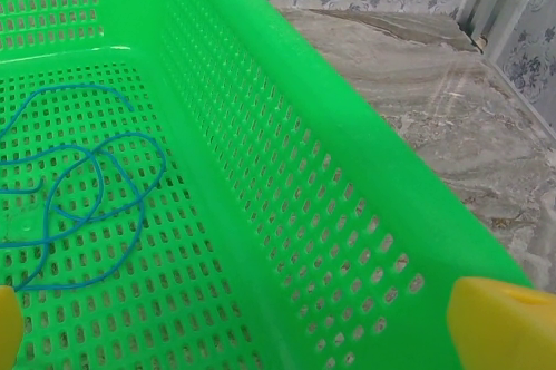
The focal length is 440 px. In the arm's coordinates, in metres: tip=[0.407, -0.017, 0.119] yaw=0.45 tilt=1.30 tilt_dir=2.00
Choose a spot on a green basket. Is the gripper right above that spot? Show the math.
Green basket: at (318, 116)
Spot straight below the gripper: below the picture
Offset right in the picture: about 0.032 m
Offset up in the picture: about 0.077 m
Picture right, in the arm's axes = (cos(yaw), sin(yaw)) = (cos(0.45), sin(0.45)) = (0.900, 0.435)
Picture up, in the arm's axes = (-sin(yaw), cos(yaw)) = (-0.435, 0.900)
Move = offset right * picture right + offset up * picture up = 0.032 * (0.900, 0.435) + 0.077 * (-0.435, 0.900) = (-0.005, 0.083) m
Goal = tip + move = (0.407, -0.017) + (-0.005, 0.083) = (0.402, 0.066) m
Distance to move = sqrt((-0.005)^2 + 0.083^2) = 0.083 m
Lined up (within 0.02 m)? 0.083 >= 0.02, so no
